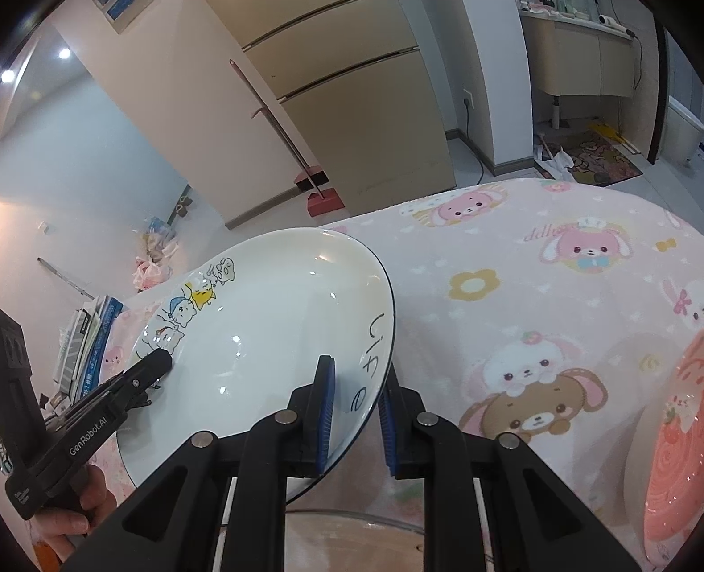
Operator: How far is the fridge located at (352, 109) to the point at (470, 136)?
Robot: Just about 793 mm.
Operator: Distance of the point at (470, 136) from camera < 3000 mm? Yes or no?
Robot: yes
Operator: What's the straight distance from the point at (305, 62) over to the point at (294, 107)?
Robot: I get 176 mm.
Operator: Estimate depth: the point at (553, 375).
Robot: 120 mm.
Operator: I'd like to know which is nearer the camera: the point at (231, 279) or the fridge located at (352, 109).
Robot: Should be the point at (231, 279).
